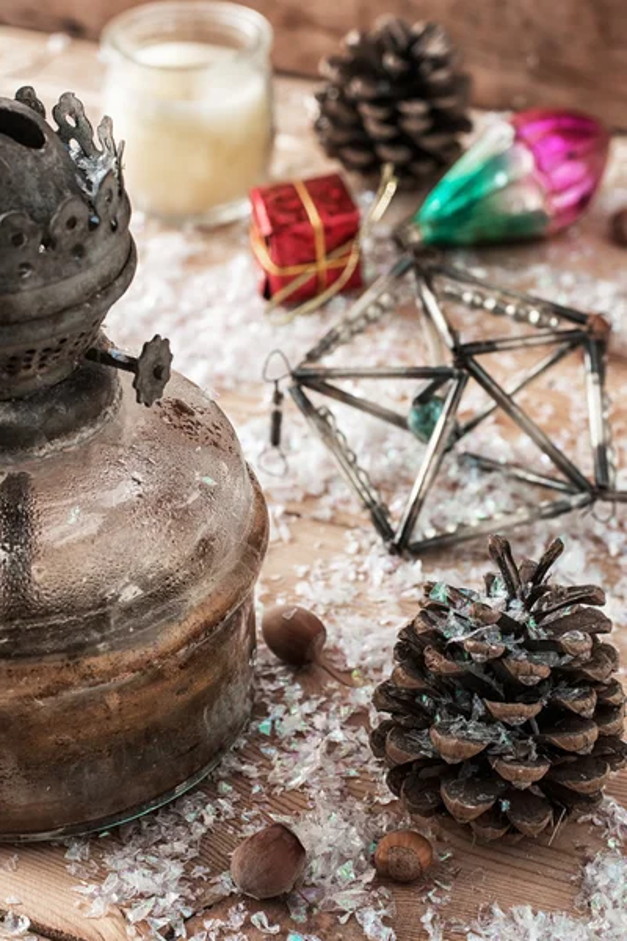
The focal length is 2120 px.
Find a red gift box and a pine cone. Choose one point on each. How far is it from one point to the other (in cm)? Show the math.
Red gift box: at (306, 237), depth ≈ 59.6 cm
Pine cone: at (394, 101), depth ≈ 63.1 cm
Difference across the image ≈ 5.1 cm
Depth difference = 63.1 − 59.6 = 3.5 cm
Total distance = √(difference across the image² + depth difference²) = √(5.1² + 3.5²) = 6.2 cm
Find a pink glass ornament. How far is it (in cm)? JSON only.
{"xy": [518, 181], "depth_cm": 61.4}
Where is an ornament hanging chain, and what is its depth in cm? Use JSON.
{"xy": [275, 417], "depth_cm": 54.2}
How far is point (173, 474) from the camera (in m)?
0.444
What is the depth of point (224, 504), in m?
0.451
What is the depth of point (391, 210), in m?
0.640
